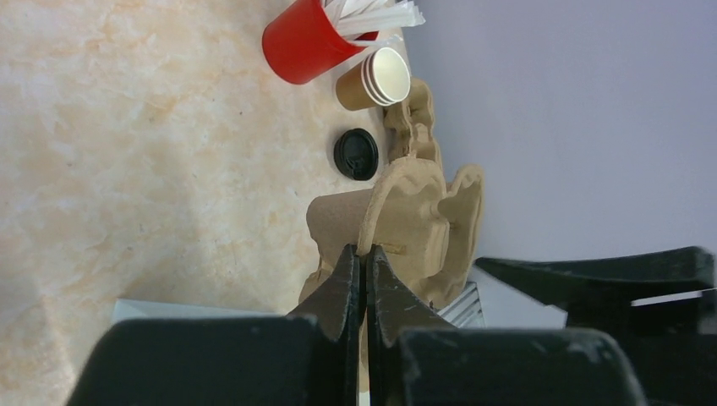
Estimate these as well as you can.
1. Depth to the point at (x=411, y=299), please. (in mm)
87
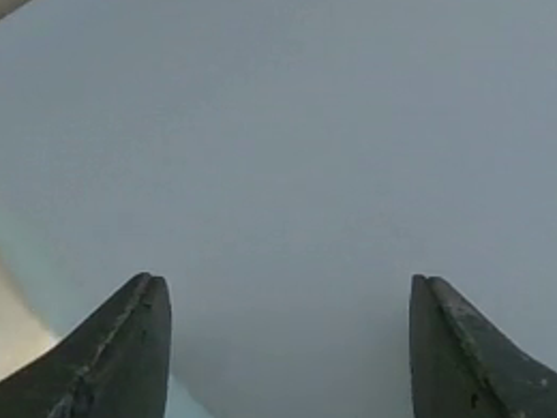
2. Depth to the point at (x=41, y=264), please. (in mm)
185
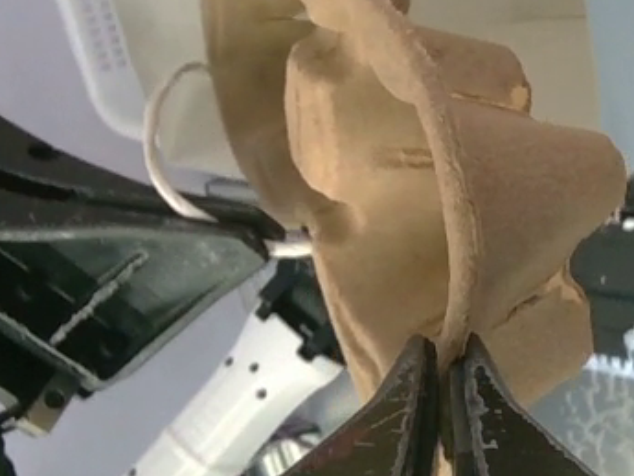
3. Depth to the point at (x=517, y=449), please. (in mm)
88
